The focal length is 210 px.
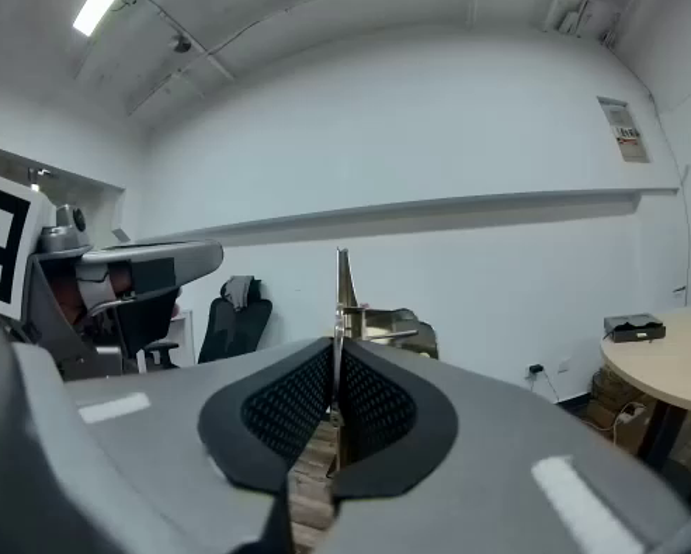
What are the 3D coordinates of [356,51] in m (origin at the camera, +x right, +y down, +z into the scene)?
(0.096, -1.806, 1.142)

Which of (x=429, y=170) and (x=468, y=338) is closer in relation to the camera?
(x=429, y=170)

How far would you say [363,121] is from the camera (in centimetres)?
117.2

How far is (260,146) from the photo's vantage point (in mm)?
1394

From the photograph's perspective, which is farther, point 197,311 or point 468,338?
point 197,311

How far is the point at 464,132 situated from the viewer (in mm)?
1011

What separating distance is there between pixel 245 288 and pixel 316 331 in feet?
1.957

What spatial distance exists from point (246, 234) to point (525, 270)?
203.9cm

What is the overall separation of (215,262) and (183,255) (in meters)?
0.031

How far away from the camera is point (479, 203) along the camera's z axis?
3.773 feet

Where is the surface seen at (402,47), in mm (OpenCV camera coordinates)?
(463, -1753, 1043)

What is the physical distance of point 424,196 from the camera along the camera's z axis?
1.103m

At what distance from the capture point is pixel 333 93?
1214 mm

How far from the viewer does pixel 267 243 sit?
156.6 centimetres

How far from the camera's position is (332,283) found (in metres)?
1.441

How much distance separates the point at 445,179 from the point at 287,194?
1019 millimetres

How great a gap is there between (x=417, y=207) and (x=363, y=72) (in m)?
1.132

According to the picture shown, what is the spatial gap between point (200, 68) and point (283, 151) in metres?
1.642

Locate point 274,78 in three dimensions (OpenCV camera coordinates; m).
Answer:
(-0.652, -1.771, 1.355)

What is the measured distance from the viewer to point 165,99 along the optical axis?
156.3cm

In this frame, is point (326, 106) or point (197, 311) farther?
point (197, 311)
